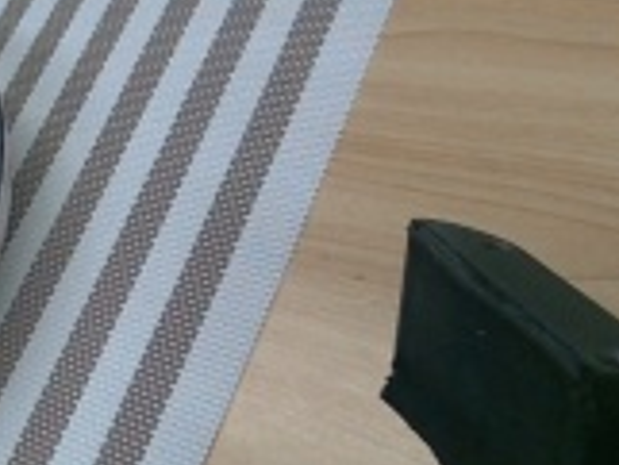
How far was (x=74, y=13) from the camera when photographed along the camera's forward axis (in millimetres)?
272

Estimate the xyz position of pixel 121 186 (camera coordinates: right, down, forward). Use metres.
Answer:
(-0.052, -0.013, 0.229)

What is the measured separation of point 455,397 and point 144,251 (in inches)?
5.31

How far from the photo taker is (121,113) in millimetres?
243

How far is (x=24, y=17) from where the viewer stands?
0.278m

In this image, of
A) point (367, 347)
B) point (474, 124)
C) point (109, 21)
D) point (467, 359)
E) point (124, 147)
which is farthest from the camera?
point (109, 21)

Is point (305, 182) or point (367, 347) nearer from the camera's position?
point (367, 347)

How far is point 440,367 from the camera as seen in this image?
99mm

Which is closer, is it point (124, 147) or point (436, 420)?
point (436, 420)

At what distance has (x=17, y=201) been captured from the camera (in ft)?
0.777

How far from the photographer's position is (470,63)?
0.222m

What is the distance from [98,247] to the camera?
22.1 cm

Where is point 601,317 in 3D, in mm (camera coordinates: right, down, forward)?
(26, 8, 85)

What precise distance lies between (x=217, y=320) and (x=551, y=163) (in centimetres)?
8.3

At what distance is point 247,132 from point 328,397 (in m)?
0.078

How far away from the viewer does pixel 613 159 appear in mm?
200

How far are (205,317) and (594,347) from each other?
0.134 meters

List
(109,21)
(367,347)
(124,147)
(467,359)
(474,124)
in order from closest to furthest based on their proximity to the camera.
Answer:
1. (467,359)
2. (367,347)
3. (474,124)
4. (124,147)
5. (109,21)

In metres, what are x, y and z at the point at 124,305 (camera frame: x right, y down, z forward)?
(-0.047, 0.019, 0.210)

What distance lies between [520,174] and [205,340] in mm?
80

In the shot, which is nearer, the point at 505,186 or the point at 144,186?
the point at 505,186

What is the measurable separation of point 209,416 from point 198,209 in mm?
57

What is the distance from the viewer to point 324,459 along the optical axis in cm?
18.0
